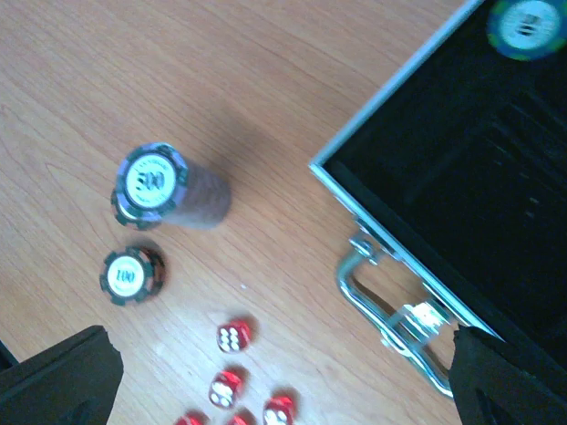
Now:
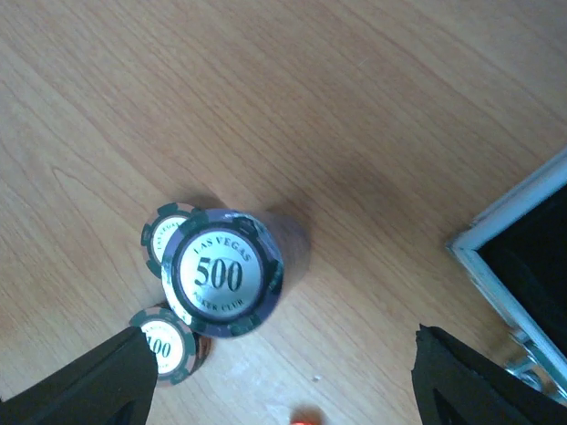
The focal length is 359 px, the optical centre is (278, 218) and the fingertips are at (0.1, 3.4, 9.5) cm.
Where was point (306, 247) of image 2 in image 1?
[225, 190]
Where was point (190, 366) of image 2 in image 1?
[149, 286]
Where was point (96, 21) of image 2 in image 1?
[76, 60]
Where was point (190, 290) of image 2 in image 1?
[134, 194]
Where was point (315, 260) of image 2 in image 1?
[234, 202]
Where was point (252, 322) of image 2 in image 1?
[170, 206]
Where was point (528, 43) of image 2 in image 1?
[355, 45]
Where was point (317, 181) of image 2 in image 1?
[231, 148]
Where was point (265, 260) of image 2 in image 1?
[176, 167]
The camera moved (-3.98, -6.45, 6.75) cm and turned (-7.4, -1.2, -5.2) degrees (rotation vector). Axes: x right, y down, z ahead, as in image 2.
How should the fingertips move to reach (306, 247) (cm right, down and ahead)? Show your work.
Match in image 1: (225, 190)
Lens distortion: small
Corrected for the turn = (225, 190) rotated by (7.4, 1.2, 5.2) degrees = (237, 138)
Disparity in y = 138 - 247 = -109 px
Pixels from centre = 138 - 218 = -80 px
Depth = (focal length * move down - pixels from centre * move ahead) / disparity = (359 * (-6.45) - (-80) * 6.75) / (-109) = (-2315.55 - (-540)) / (-109) = -1775.55 / (-109) = 16.3 cm
Right of the camera = (x - centre x) * depth / focal length = (306 - 278) * 16.3 / 359 = 1.3 cm
Down from the camera = (y - centre y) * depth / focal length = (247 - 218) * 16.3 / 359 = 1.3 cm
Offset = (right, down, depth) - fingertips = (1.3, 1.3, 16.3) - (0.1, 3.4, 9.5) = (1.2, -2.1, 6.8) cm
Between the fingers? no
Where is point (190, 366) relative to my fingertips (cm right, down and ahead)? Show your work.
Match in image 1: (149, 286)
Lens distortion: small
Corrected for the turn = (149, 286) rotated by (7.4, 1.2, 5.2) degrees = (156, 227)
Disparity in y = 227 - 366 = -139 px
Pixels from centre = 227 - 218 = 9 px
Depth = (focal length * move down - pixels from centre * move ahead) / disparity = (359 * (-6.45) - 9 * 6.75) / (-139) = (-2315.55 - 60.75) / (-139) = -2376.3 / (-139) = 17.1 cm
Right of the camera = (x - centre x) * depth / focal length = (190 - 278) * 17.1 / 359 = -4.2 cm
Down from the camera = (y - centre y) * depth / focal length = (366 - 218) * 17.1 / 359 = 7.0 cm
Offset = (right, down, depth) - fingertips = (-4.2, 7.0, 17.1) - (0.1, 3.4, 9.5) = (-4.3, 3.6, 7.6) cm
Between the fingers? no
